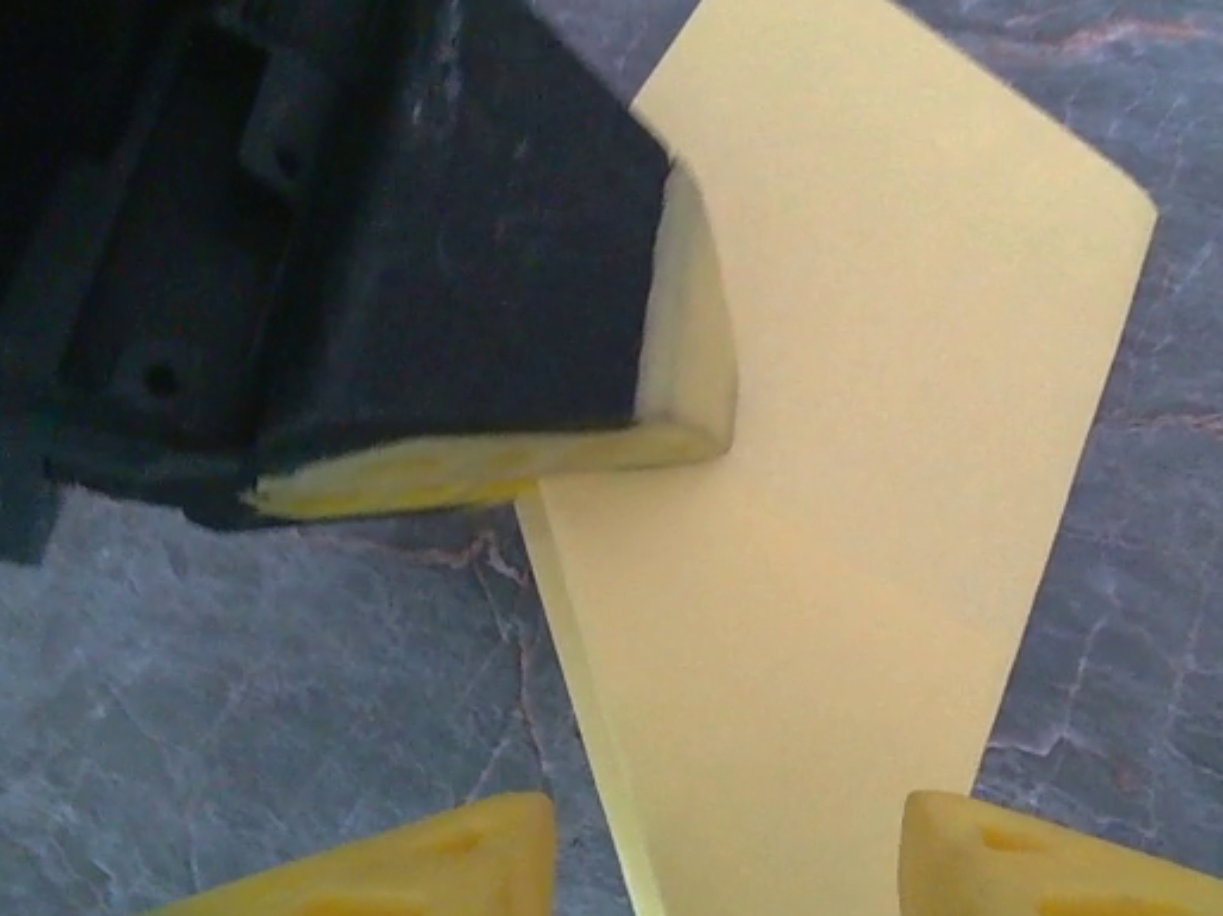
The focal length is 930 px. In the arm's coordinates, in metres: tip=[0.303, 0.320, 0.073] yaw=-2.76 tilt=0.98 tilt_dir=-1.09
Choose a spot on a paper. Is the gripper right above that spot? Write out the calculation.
Paper: at (883, 398)
Going straight down, the gripper lands at: (769, 886)
Offset right in the picture ≈ 0.022 m
Offset up in the picture ≈ 0.073 m
Picture right, in the arm's axes = (cos(yaw), sin(yaw)) = (cos(-2.76), sin(-2.76)) = (-0.928, -0.372)
Picture up, in the arm's axes = (-sin(yaw), cos(yaw)) = (0.372, -0.928)
Move = offset right × picture right + offset up × picture up = 0.022 × (-0.928, -0.372) + 0.073 × (0.372, -0.928) = (0.007, -0.076) m
New position = tip + move = (0.303, 0.320) + (0.007, -0.076) = (0.310, 0.244) m
Length of the move = √(0.007² + (-0.076)²) = 0.076 m
Lined up (within 0.02 m)? 0.076 ≥ 0.02, so no
